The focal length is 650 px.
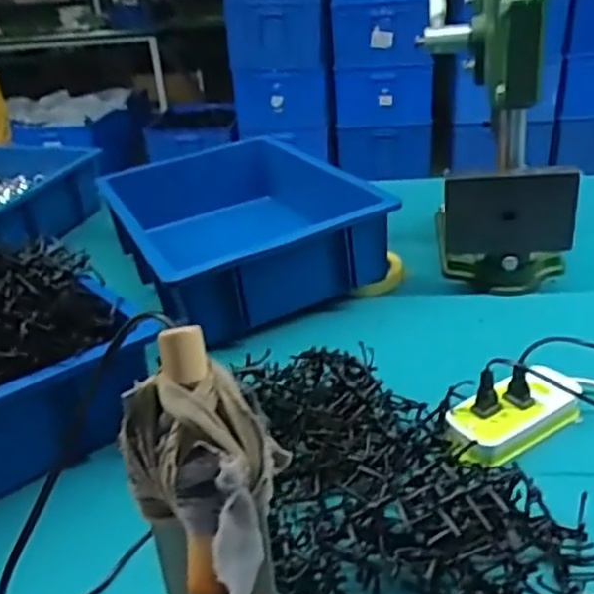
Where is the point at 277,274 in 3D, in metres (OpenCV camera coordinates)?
(-0.024, -0.027, 0.775)

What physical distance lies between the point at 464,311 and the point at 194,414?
1.979 feet

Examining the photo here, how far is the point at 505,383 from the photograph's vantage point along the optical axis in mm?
611

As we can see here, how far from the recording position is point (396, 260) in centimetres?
90.3

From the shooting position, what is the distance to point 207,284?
2.402 feet

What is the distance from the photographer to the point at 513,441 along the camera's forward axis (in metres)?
0.576

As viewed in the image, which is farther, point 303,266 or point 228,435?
point 303,266

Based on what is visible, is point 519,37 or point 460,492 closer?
point 460,492

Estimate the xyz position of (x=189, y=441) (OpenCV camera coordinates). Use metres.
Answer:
(-0.045, 0.060, 0.268)

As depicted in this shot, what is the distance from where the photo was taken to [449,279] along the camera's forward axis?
88.4cm

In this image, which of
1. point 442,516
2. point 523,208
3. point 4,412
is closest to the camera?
point 442,516

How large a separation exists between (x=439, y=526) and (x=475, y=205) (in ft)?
1.557

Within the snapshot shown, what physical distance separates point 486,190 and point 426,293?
0.163 metres

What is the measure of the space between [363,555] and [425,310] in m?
0.431

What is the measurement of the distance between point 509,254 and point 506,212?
6.0 centimetres

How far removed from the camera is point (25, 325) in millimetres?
586

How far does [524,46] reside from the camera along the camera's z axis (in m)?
0.693

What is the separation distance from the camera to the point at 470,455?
569 mm

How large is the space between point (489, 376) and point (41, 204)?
83.3 cm

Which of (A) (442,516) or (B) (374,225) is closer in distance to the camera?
(A) (442,516)

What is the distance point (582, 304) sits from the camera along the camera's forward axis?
0.793 m

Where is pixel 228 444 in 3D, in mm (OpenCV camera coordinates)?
(-28, 61, 267)

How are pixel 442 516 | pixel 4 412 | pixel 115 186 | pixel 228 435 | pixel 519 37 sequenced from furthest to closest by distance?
1. pixel 115 186
2. pixel 519 37
3. pixel 4 412
4. pixel 442 516
5. pixel 228 435
